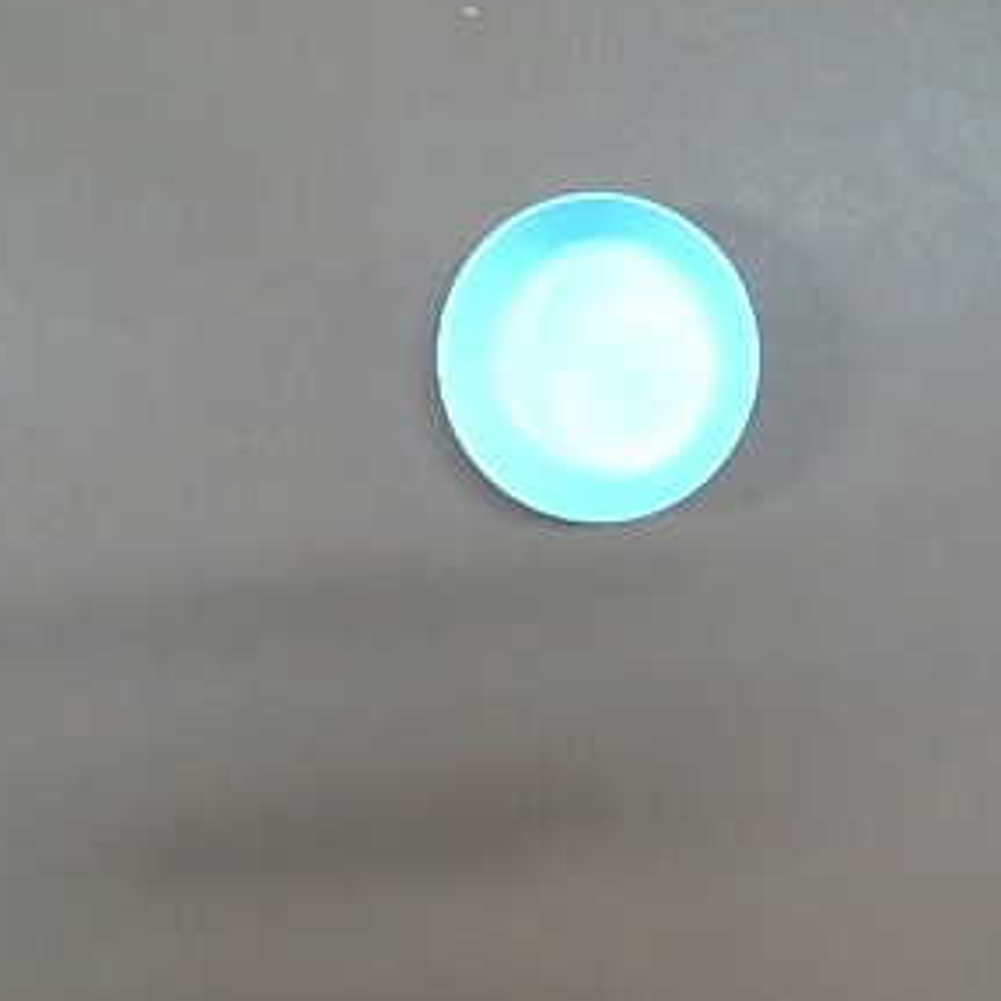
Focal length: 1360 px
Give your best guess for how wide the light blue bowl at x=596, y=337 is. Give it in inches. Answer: Probably around 4.8in.
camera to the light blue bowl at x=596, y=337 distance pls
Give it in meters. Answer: Approximately 0.531m.
